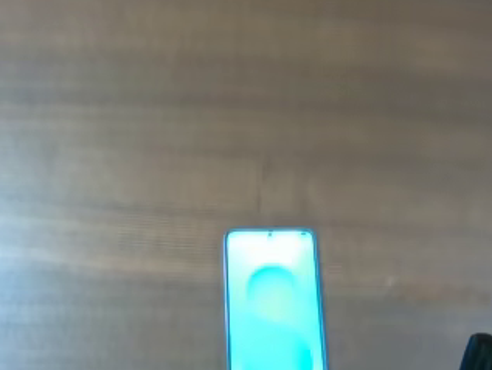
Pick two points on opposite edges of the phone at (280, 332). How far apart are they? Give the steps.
Real span ~ 7.1 cm
Edge pixels: (228, 335), (324, 331)
Span in pixels = sqrt((324 - 228)**2 + (335 - 331)**2) = 96 px
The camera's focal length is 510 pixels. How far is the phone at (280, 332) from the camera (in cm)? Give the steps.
Depth = focal length * real span / span in pixels = 510 * 7.1 / 96 = 37.7 cm
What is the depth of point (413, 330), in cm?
38.1
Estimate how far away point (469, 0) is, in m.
0.485
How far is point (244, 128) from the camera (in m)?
0.422
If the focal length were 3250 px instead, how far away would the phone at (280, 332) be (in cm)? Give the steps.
Depth = focal length * real span / span in pixels = 3250 * 7.1 / 96 = 240.4 cm
